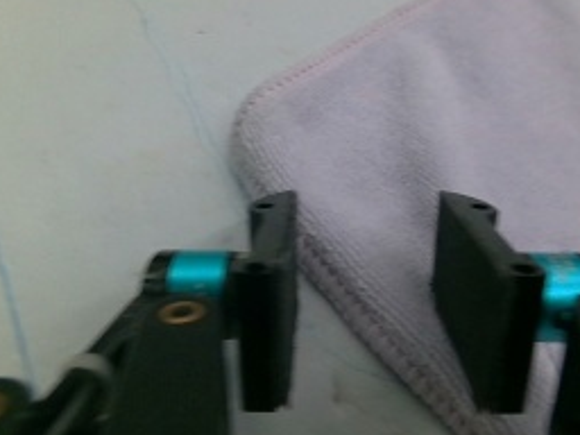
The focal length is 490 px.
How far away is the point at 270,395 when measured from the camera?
76 millimetres

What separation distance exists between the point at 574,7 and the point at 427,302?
0.385 feet

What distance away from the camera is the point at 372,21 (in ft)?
0.491

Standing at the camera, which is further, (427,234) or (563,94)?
(563,94)

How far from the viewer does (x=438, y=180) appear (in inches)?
4.15

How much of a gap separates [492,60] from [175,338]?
4.52 inches

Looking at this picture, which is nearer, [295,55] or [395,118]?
[395,118]

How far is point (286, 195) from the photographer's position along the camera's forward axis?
0.092 m

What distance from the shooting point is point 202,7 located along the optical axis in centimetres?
15.3

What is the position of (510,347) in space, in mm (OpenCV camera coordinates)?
(32, 19, 69)

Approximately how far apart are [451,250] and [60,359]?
81mm

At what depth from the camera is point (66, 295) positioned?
0.360ft

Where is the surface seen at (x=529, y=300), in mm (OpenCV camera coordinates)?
(34, 12, 67)

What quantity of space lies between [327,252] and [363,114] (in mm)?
41

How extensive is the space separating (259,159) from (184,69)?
5.0cm

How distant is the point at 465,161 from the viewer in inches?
4.31

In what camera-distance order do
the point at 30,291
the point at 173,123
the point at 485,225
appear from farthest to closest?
the point at 173,123 > the point at 30,291 > the point at 485,225

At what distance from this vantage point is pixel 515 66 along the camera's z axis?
0.131 metres

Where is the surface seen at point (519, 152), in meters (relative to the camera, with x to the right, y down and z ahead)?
(0.055, -0.015, 0.114)

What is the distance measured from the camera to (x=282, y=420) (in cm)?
9.7

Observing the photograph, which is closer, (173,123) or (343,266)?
(343,266)

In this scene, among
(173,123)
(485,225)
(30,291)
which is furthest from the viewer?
(173,123)
